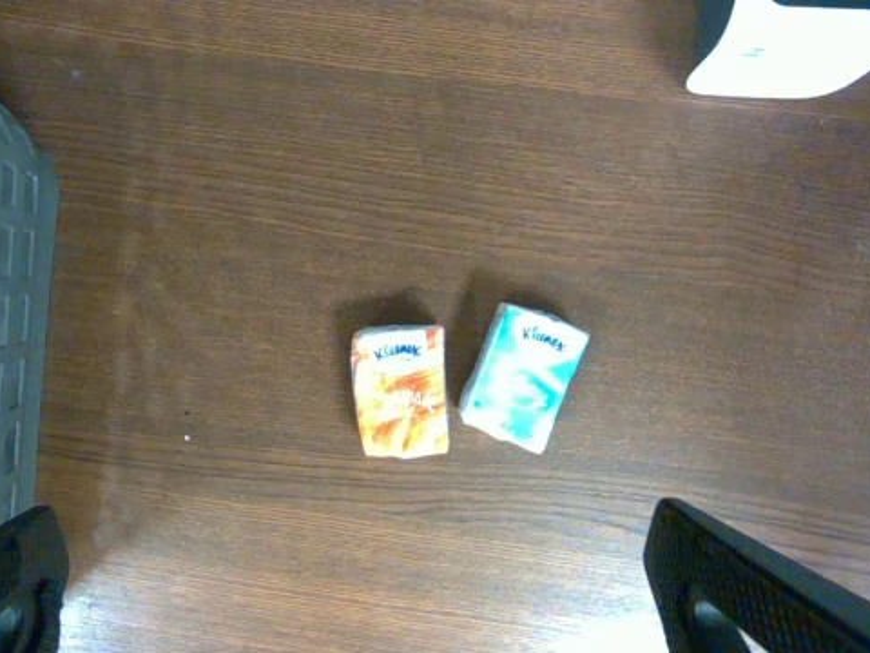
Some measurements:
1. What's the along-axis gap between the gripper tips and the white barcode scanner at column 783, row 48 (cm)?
26.6
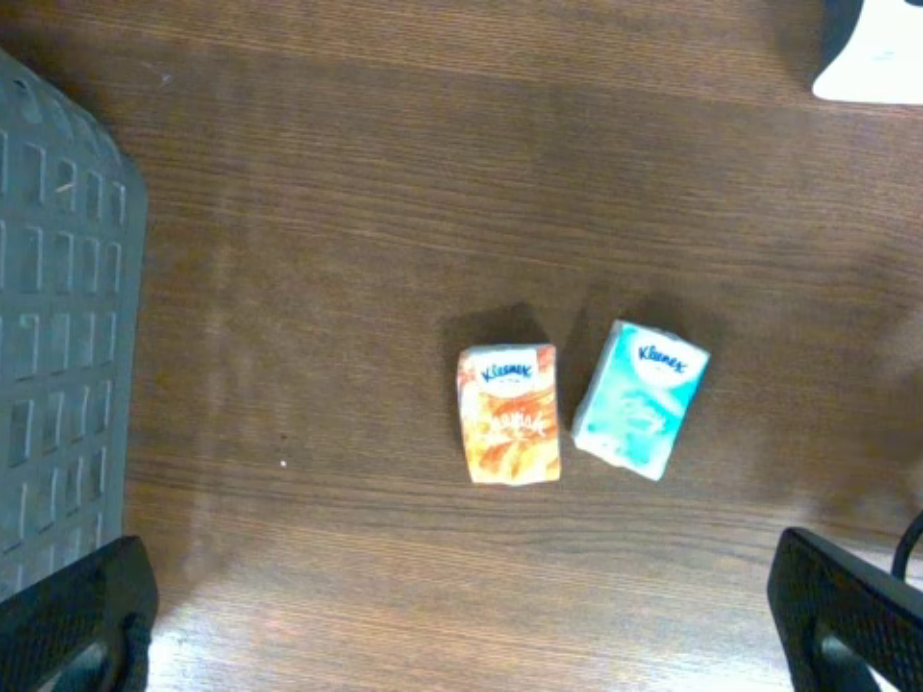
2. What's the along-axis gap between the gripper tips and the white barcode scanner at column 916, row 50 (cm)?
26.6
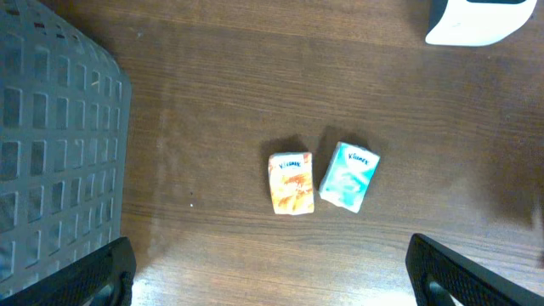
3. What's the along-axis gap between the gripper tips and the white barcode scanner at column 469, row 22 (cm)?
26.7
